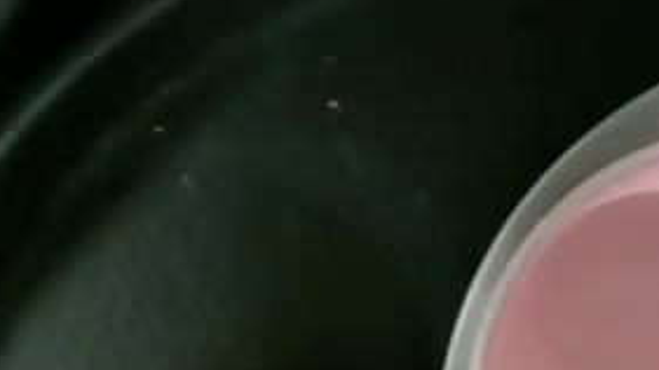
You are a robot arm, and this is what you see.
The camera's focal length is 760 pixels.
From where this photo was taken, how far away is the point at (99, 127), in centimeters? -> Somewhere near 20.0 centimetres.
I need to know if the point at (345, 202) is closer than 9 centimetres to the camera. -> no
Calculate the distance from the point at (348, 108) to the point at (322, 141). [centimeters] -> Looks like 1.1 centimetres.
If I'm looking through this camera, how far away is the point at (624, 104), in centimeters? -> About 18.4 centimetres from the camera.
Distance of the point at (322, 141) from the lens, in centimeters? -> 19.8 centimetres, roughly.
